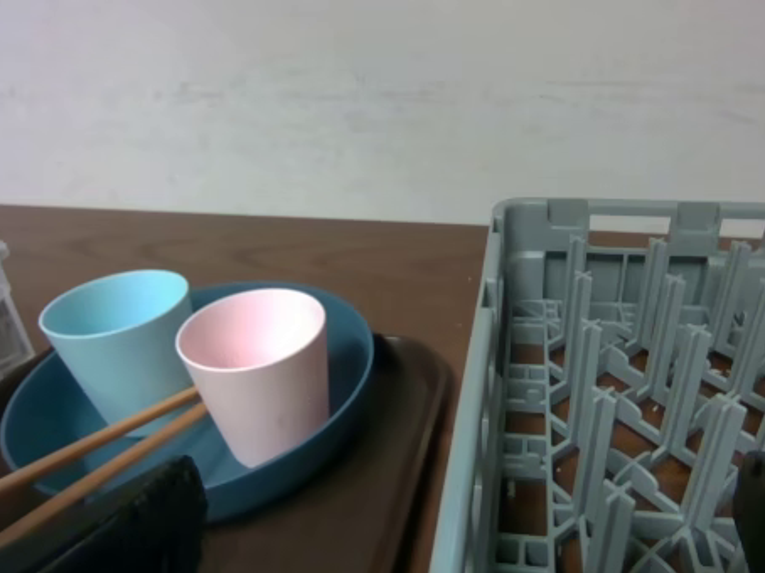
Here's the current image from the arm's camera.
If the plate at (51, 415) were pushed directly toward the centre of the photo, which way would it move in the image, right or left?
A. left
B. right
B
Would moving the gripper right in the camera's view bring it closer to the pinkish-white cup?
A. no
B. yes
A
When listing objects in order starting from the image's left edge, does the pinkish-white cup come after or before the gripper?
A. after
B. before
B
